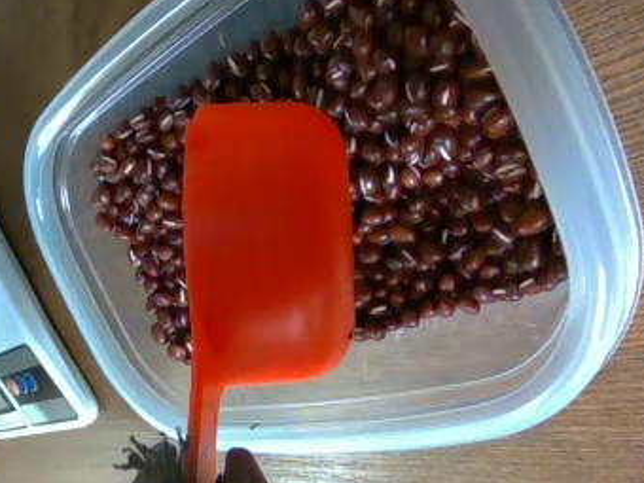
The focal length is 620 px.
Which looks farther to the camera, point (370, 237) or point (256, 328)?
point (370, 237)

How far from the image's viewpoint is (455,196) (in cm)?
16.9

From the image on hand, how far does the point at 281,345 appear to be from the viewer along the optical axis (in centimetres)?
8.8

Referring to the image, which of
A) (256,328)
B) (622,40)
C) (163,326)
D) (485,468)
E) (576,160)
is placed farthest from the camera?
(485,468)

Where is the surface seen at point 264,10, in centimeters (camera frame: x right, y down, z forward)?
(-1.4, -5.4, 14.5)

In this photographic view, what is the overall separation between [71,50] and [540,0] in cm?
21.7

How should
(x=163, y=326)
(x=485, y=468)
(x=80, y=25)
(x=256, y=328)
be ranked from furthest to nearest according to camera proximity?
(x=80, y=25), (x=485, y=468), (x=163, y=326), (x=256, y=328)

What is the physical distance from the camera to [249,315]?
87 millimetres

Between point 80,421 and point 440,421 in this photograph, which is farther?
point 80,421

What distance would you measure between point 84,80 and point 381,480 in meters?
0.19

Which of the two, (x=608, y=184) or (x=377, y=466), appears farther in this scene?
(x=377, y=466)

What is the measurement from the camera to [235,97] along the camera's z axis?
0.556ft

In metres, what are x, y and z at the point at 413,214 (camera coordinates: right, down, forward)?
(0.024, -0.007, 0.174)

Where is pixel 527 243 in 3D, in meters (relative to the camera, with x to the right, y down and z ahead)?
(0.047, 0.001, 0.156)

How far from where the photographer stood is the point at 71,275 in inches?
7.69

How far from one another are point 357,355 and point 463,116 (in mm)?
76

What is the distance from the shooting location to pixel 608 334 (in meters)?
0.12

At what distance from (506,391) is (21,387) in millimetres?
332

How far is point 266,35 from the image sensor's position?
0.16m

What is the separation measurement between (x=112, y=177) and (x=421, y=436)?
12.1 centimetres

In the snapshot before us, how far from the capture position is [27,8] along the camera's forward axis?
10.43 inches

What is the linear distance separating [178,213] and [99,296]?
0.04 metres

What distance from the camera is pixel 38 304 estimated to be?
1.124 feet
